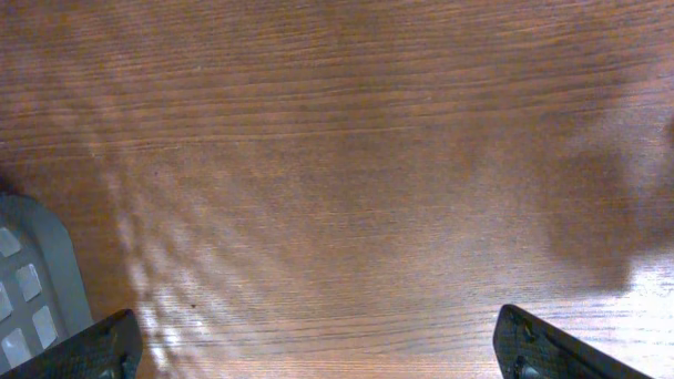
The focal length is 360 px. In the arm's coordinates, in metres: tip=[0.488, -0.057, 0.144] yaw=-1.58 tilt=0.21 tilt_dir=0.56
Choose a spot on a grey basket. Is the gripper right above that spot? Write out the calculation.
Grey basket: pixel (27, 309)
Going straight down, the gripper lands at: (345, 188)
Error right in the image ≈ -0.192 m
Error up in the image ≈ -0.070 m
Image right, in the arm's axes = (cos(yaw), sin(yaw)) = (cos(-1.58), sin(-1.58)) = (-0.009, -1.000)
Image up, in the arm's axes = (-sin(yaw), cos(yaw)) = (1.000, -0.009)
Move = error right × image right + error up × image up = -0.192 × (-0.009, -1.000) + (-0.070) × (1.000, -0.009) = (-0.068, 0.193) m
Goal = tip + move = (0.488, -0.057) + (-0.068, 0.193) = (0.420, 0.136) m
Distance to move = √((-0.068)² + 0.193²) = 0.205 m
Lined up (within 0.02 m)? 0.205 ≥ 0.02, so no
